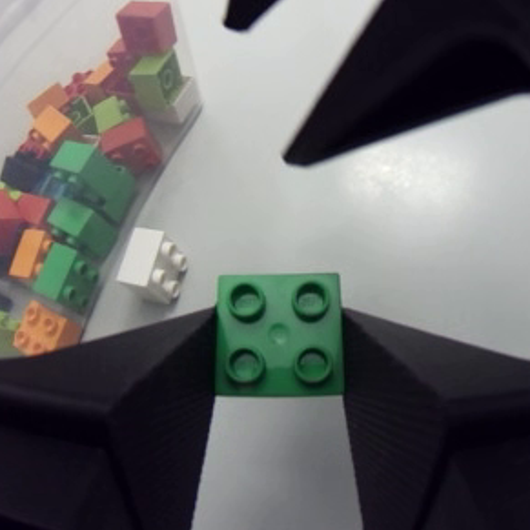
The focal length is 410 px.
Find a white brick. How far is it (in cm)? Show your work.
Pixel: (153, 263)
Edges: (143, 297), (165, 233)
Size in pixels = √((165 − 143)² + (297 − 233)²) = 68 px
Real size ≈ 3.6 cm
Depth = focal length × real size / size in pixels = 410 × 3.6 / 68 = 21.7 cm
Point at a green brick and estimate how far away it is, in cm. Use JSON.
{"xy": [281, 334], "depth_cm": 9.8}
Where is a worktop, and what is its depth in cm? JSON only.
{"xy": [496, 277], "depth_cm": 19.7}
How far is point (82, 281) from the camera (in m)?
0.215
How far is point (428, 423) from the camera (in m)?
0.044
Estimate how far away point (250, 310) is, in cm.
9.7
